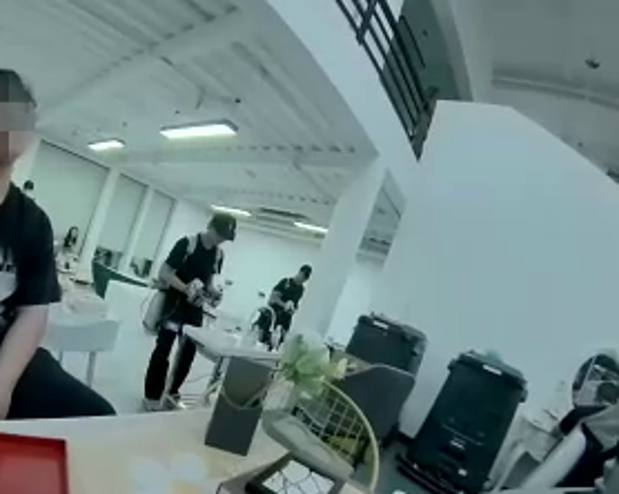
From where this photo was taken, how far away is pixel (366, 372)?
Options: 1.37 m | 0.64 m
1.37 m
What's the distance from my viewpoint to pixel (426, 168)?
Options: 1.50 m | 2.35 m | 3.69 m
3.69 m
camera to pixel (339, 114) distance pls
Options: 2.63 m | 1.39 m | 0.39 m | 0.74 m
2.63 m
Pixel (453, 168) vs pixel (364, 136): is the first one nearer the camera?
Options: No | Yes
No
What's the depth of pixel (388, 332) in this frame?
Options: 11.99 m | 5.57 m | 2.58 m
2.58 m
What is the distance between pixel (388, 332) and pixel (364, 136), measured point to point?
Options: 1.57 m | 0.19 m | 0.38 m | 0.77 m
1.57 m
